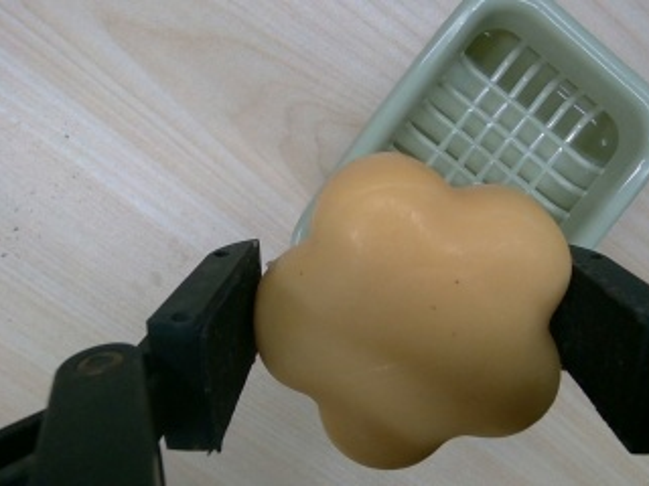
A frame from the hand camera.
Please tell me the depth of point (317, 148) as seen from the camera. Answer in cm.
17.6 cm.

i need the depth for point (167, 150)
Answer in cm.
17.9 cm.

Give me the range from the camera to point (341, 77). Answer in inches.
6.7 in.

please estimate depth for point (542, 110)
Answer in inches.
6.2 in.

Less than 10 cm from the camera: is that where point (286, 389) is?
No.

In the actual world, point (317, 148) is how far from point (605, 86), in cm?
10.5 cm.

